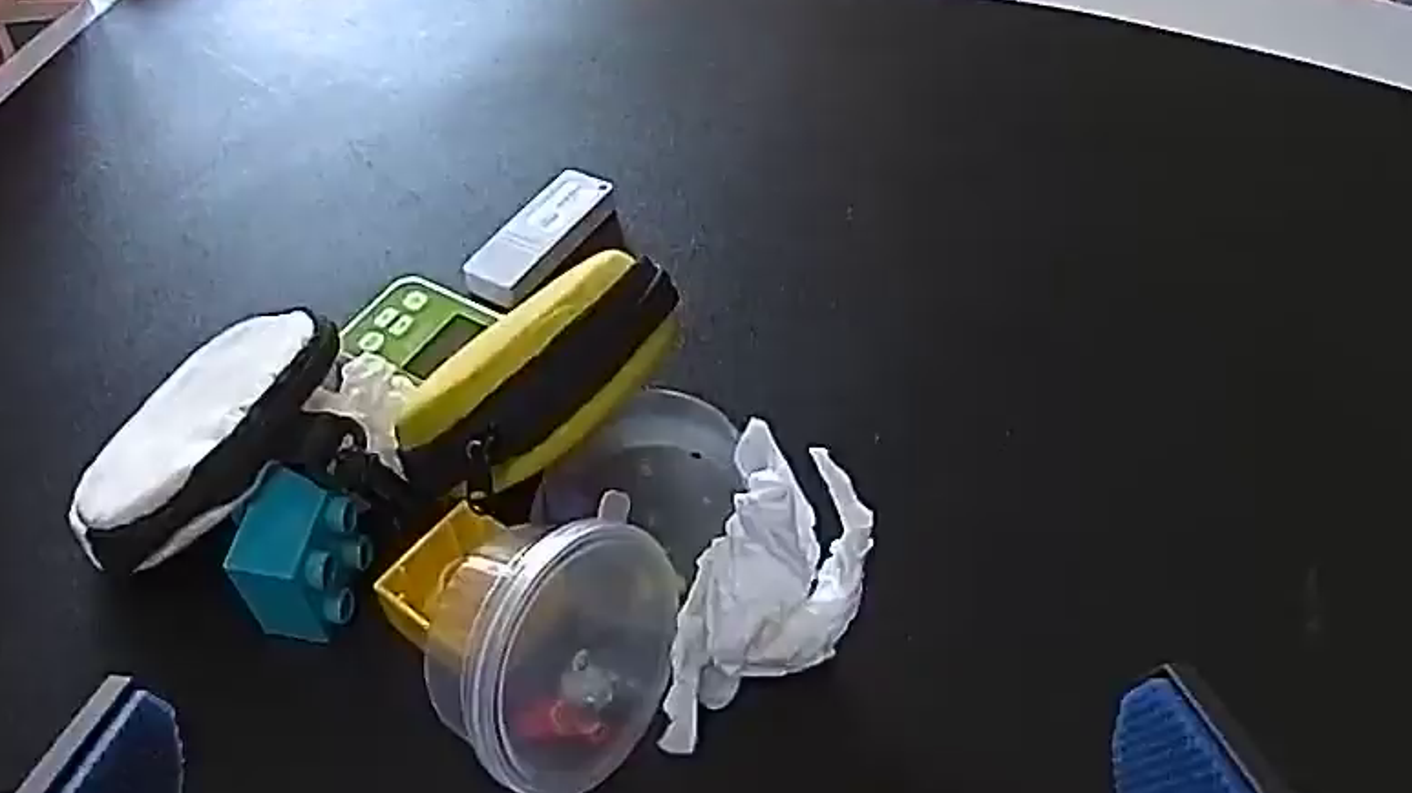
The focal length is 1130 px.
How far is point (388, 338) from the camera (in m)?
0.33
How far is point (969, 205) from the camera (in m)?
0.36
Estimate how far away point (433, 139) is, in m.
0.41
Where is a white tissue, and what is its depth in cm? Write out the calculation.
Location: (768, 602)
Edges: (693, 578), (845, 630)
Size in the image = √((845 - 693)² + (630 - 578)²) = 161 px
Physical size ≈ 3.5 cm
Distance from the camera = focal length × physical size / size in the image = 1130 × 3.5 / 161 = 24.6 cm
